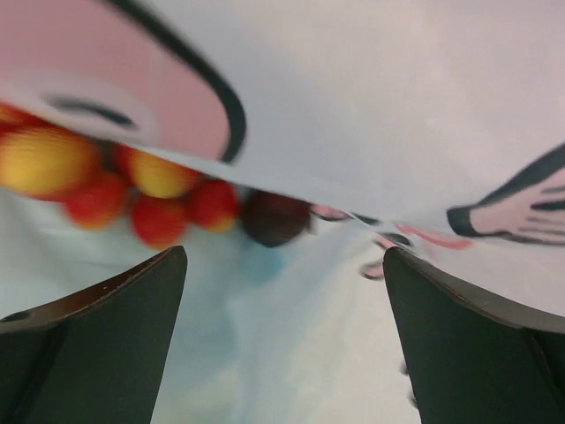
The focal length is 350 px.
Say how much deeper the spot at (x=395, y=393) sits than the spot at (x=16, y=281). A rough figure will do. Spell it out.
one hundred fifty-three millimetres
Less than 100 millimetres between the lens and the spot at (x=200, y=398)?
no
What's the depth of the spot at (x=364, y=389) in this frame? A rough figure will do. Spell it out.
three hundred twenty millimetres
The spot at (x=214, y=274) — depth? A rough figure will do. Spell it out.
two hundred fifty-three millimetres
